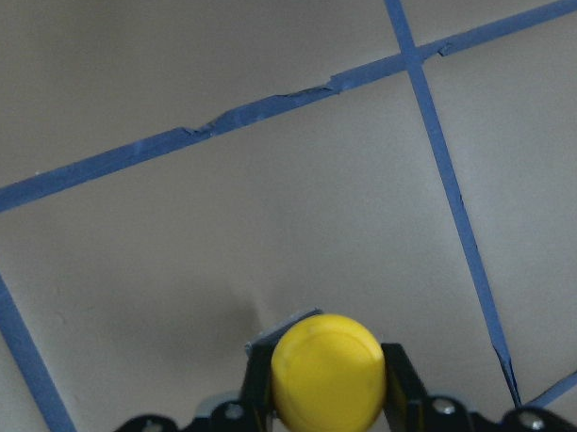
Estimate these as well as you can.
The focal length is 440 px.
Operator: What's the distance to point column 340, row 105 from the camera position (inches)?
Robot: 9 inches.
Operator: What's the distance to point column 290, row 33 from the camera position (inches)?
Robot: 9 inches.
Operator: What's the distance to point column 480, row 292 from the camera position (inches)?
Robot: 11 inches.
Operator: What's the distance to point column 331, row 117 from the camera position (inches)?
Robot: 9 inches.
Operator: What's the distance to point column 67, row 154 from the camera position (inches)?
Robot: 8 inches.
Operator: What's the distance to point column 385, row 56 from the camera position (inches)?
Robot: 9 inches.
